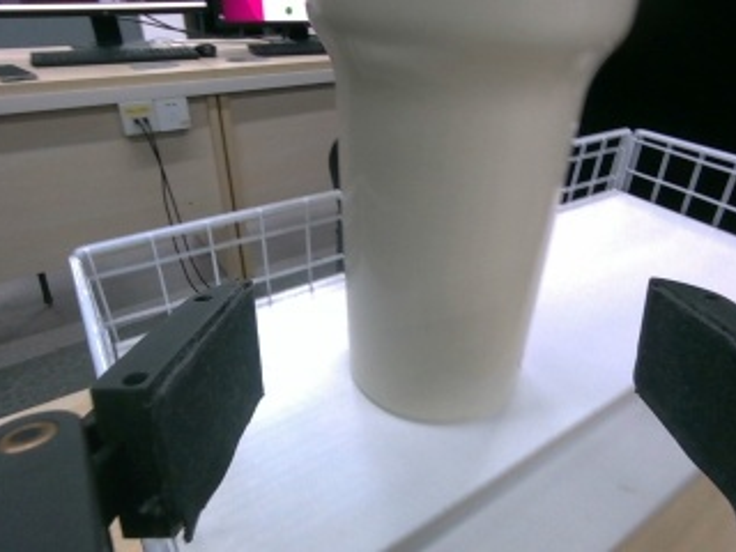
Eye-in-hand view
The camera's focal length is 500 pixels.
I need the depth offset of the keyboard at 111,51 relative to the cream tumbler at 454,208, please. I need it in centimeters. ~137 cm
Say whether the surface at 67,277 sits closer to the lens than the white shelf at 652,258 does. No
Check whether the distance from the camera to the wall socket at 152,111 exceeds 230 cm. No
How far apart, point to point, are the white shelf at 652,258 and the wall socket at 152,111, in centimeters? ~139 cm
What distance is the surface at 449,438 from the camera at, in centimeters? ~19 cm
What is the depth separation between the surface at 155,458 and the surface at 419,141, the farther of the two, in centimeters? ~7 cm
